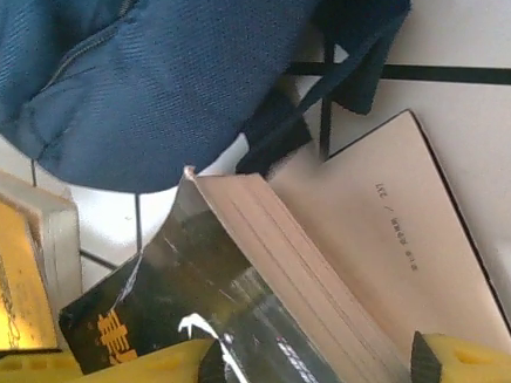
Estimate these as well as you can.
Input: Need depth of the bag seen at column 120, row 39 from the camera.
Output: About 0.103 m.
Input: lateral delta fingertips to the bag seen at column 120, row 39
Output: Left 0.044 m.
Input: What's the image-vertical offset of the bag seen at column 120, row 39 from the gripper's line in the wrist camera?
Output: Up 0.057 m.
